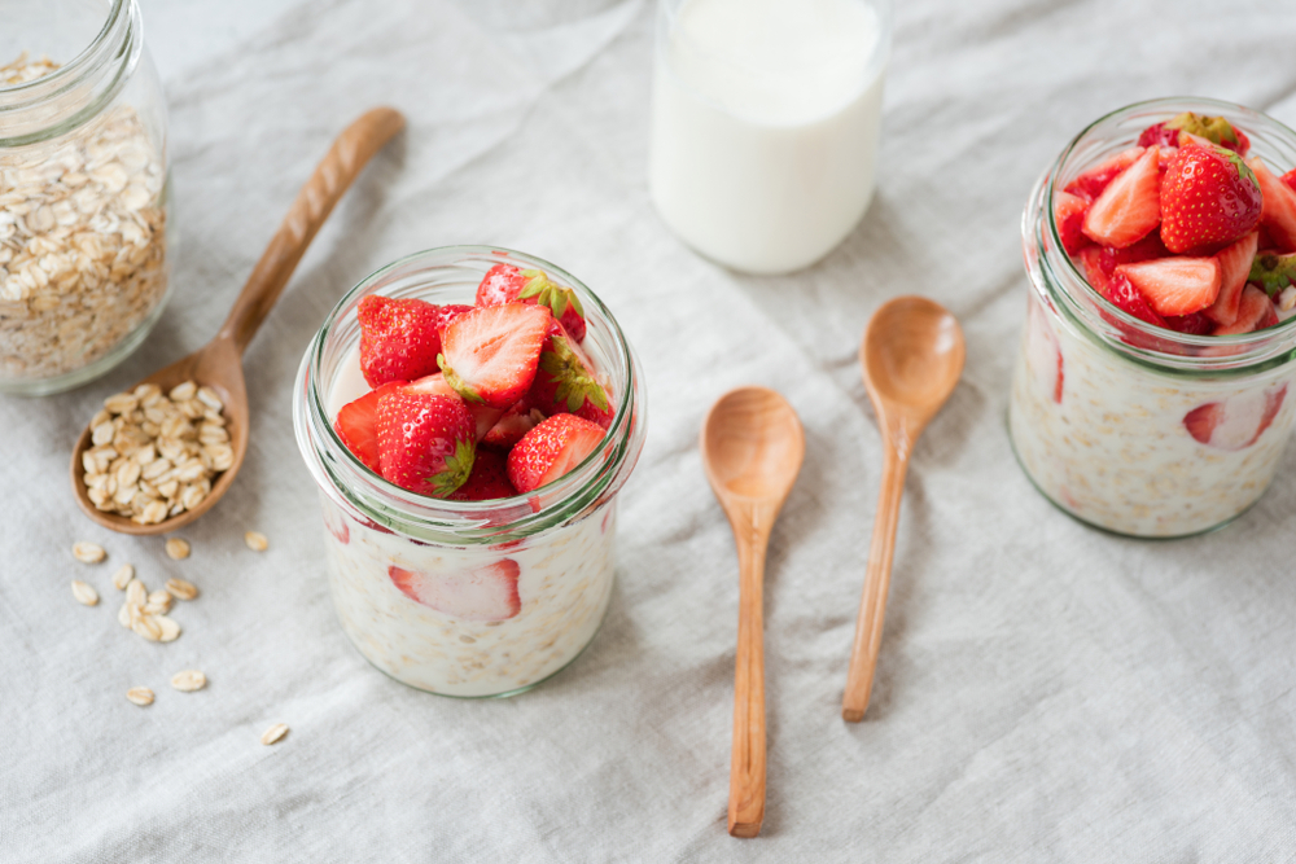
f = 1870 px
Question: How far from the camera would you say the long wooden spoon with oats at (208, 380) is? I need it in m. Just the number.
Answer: 0.627

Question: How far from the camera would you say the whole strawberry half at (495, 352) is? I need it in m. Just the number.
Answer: 0.493

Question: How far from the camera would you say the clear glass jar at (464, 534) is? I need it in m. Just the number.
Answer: 0.498

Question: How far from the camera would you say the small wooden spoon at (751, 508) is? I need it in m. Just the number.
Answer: 0.611

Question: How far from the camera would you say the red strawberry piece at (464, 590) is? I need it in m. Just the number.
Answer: 0.523

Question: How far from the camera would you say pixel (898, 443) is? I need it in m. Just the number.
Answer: 0.626

